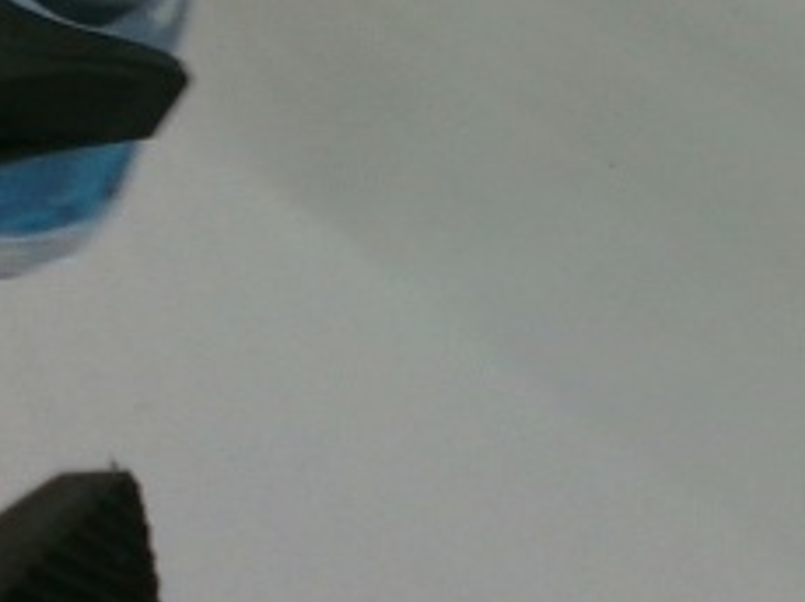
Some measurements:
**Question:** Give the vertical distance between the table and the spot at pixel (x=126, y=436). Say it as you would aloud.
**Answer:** Zero centimetres

